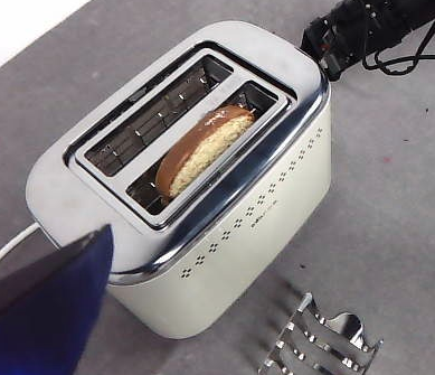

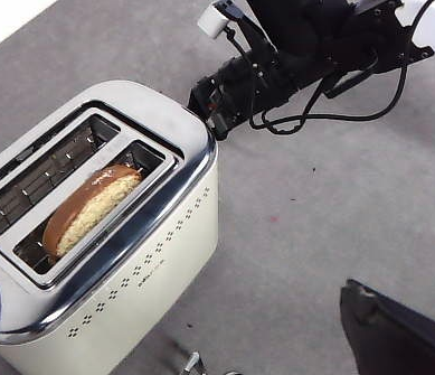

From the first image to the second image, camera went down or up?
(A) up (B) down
A

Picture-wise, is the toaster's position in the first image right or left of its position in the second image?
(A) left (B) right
B

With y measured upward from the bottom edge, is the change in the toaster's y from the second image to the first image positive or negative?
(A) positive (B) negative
A

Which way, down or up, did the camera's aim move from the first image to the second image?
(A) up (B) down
A

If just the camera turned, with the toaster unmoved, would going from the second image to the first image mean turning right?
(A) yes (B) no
B

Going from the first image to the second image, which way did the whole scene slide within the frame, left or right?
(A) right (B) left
B

